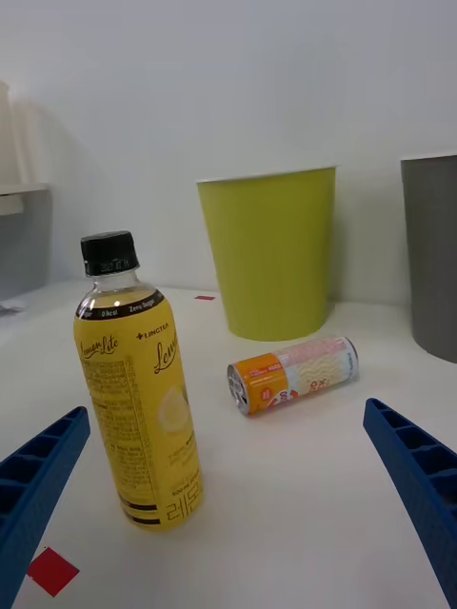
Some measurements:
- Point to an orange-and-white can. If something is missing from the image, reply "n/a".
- (293, 372)
